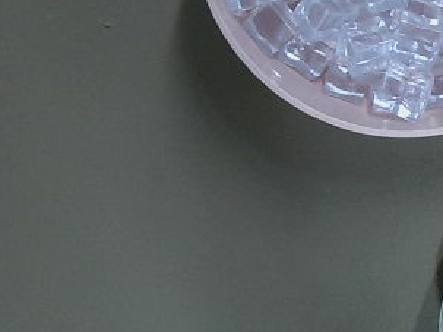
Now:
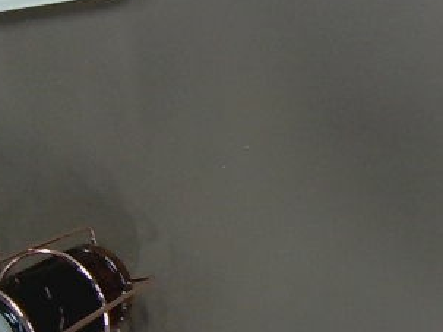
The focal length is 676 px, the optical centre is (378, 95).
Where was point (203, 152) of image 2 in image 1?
out of view
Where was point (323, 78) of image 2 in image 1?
out of view
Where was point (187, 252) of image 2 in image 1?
out of view
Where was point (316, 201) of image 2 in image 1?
out of view
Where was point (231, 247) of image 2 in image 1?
out of view
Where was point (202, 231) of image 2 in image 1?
out of view
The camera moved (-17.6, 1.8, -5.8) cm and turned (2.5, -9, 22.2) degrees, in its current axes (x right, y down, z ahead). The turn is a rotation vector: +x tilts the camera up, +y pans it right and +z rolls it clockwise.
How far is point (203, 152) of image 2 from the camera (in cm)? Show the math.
In image 1: out of view, so can't triangulate
Depth ≈ 50.8 cm
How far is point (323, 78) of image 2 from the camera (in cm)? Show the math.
In image 1: out of view, so can't triangulate
Depth ≈ 49.8 cm
